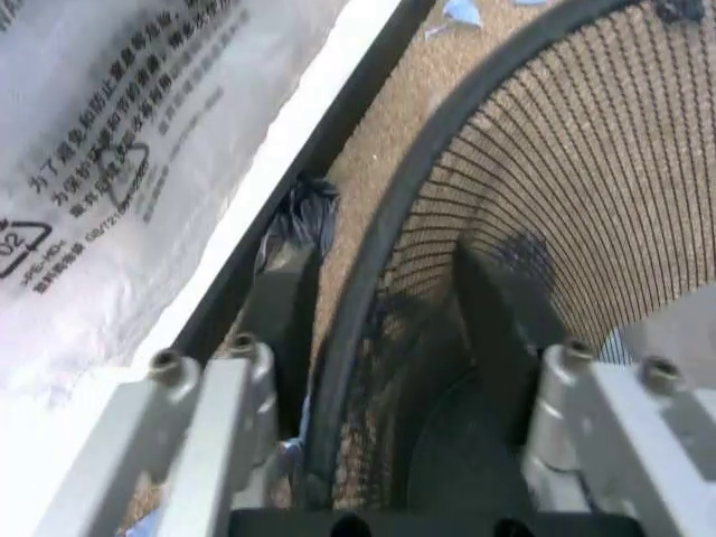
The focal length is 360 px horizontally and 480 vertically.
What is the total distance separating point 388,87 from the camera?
16.99 inches

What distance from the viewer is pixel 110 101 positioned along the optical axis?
0.333 feet

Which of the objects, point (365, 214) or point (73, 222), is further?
point (365, 214)

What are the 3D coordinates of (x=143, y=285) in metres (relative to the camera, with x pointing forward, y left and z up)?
(0.139, 0.082, -0.005)

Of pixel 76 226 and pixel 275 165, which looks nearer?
pixel 76 226

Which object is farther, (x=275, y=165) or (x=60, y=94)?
(x=275, y=165)

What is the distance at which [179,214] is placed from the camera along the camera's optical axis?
0.455ft

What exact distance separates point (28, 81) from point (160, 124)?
1.36 inches

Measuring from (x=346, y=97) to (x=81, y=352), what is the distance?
31.2 cm

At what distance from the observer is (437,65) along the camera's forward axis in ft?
1.43

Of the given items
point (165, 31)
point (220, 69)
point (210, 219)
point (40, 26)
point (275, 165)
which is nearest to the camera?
point (40, 26)

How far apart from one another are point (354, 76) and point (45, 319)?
0.33 m

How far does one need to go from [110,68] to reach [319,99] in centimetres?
26.2

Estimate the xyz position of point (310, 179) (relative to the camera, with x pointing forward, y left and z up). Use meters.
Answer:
(0.369, 0.047, 0.069)

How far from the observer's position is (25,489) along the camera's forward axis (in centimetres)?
23.0

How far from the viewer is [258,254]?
34.9 cm

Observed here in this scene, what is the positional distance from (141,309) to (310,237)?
0.23m

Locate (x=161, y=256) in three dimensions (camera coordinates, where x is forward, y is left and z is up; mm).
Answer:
(140, 76, 4)

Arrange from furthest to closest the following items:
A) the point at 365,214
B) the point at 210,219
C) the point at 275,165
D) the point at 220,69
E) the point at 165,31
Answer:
the point at 365,214 > the point at 275,165 > the point at 210,219 > the point at 220,69 > the point at 165,31

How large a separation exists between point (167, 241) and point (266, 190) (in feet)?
0.65

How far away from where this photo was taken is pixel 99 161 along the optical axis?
0.348ft

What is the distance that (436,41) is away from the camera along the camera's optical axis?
44.5cm

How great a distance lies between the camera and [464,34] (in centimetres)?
44.3
